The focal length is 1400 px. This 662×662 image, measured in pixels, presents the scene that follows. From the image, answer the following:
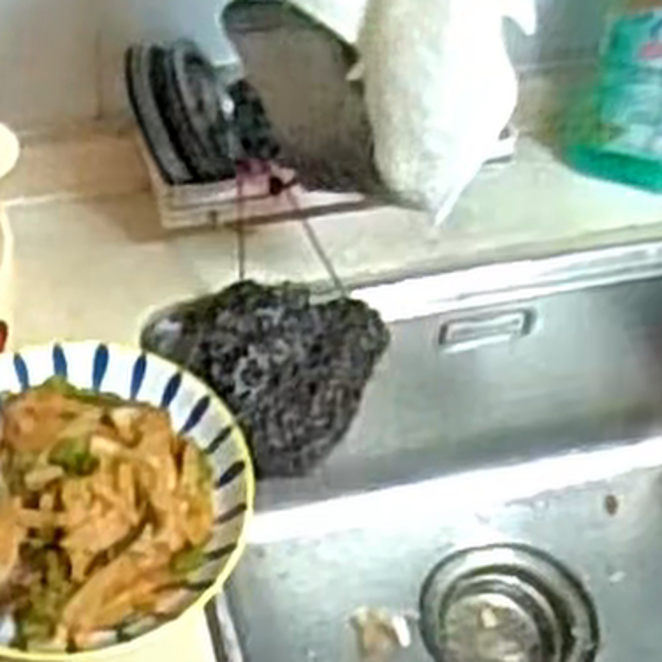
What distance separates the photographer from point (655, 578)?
0.945 meters

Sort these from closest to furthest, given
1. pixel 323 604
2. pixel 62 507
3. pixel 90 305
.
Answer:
pixel 62 507 < pixel 90 305 < pixel 323 604

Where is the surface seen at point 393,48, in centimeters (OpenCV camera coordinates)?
(2.4, -11.0, 54.6)

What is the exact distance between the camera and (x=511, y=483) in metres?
0.979

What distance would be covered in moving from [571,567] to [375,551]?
0.131m

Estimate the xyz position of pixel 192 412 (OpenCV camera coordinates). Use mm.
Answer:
(-71, 42, 714)

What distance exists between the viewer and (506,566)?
36.46 inches

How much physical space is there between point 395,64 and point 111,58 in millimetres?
271

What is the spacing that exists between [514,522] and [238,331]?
0.307 meters

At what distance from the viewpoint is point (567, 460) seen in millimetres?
994

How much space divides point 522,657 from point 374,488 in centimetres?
14.7

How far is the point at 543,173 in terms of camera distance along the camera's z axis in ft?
2.902

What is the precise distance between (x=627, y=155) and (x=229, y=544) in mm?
356

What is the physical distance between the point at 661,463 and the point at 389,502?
187 mm

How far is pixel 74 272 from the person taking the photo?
30.82 inches

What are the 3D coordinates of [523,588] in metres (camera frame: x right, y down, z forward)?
(0.129, 0.173, 0.954)

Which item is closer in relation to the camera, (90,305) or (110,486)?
(110,486)

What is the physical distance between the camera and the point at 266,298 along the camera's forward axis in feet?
2.456

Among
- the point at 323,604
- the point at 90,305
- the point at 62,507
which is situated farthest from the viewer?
the point at 323,604

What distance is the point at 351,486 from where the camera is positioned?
0.936 meters

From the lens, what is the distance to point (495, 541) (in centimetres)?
93.5

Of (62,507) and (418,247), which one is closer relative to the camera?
(62,507)

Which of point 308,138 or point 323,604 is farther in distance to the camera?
point 323,604
